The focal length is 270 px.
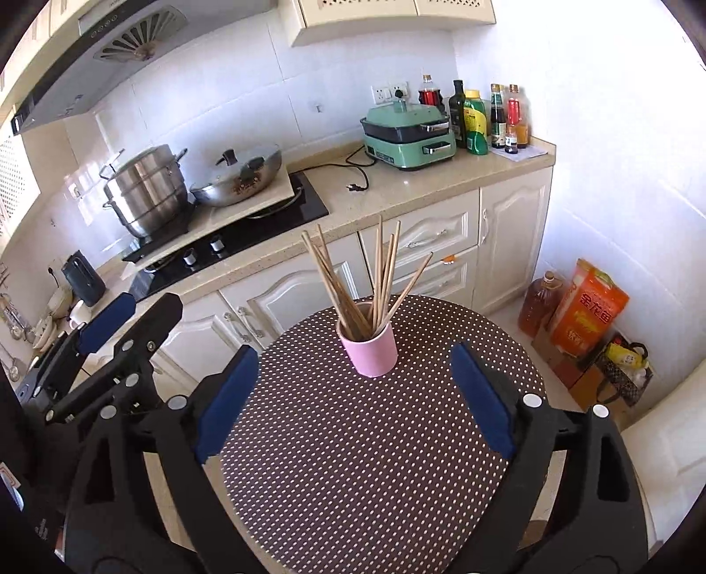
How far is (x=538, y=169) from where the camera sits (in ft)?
2.52

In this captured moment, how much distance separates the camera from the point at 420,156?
768 mm

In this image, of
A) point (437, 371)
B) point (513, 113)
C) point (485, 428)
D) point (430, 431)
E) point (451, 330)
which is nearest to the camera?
point (485, 428)

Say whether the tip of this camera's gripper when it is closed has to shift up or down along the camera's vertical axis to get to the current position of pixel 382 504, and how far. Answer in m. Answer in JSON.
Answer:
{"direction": "down", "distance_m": 0.289}

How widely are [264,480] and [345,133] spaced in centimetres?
120.2

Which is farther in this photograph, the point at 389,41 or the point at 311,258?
the point at 389,41

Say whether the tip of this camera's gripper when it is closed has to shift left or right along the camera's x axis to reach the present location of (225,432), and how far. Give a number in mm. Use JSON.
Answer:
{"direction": "left", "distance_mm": 49}

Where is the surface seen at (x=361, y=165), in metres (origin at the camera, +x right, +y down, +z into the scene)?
(0.025, -0.394, 0.949)

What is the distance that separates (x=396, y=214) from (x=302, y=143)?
24.32 inches

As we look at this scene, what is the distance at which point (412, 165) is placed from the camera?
790 millimetres

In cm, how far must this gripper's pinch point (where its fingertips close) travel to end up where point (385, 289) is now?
27.1

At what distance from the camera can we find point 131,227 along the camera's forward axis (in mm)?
656

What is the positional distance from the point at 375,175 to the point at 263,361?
653mm

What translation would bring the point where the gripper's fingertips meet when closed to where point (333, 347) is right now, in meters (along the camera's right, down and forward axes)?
(-0.042, 0.108, 0.381)

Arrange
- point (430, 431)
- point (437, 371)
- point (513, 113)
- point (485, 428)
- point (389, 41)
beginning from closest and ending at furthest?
point (485, 428) → point (430, 431) → point (437, 371) → point (513, 113) → point (389, 41)

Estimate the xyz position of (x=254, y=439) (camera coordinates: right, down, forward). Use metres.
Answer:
(-0.177, 0.293, 0.391)

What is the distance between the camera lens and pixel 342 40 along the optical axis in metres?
0.81

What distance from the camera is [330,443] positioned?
369 mm

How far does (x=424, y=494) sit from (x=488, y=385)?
33.4 cm

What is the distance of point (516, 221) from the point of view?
2.904 feet

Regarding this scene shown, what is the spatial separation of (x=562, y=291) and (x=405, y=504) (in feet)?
3.47

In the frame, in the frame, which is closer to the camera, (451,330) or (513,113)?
(451,330)

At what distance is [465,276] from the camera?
95.8 cm

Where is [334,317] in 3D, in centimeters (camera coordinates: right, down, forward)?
(-4.3, 9.4, 56.6)

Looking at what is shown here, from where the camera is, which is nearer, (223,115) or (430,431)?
(430,431)

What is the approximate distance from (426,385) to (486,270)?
72.8cm

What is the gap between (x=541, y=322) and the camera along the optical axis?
96.4 centimetres
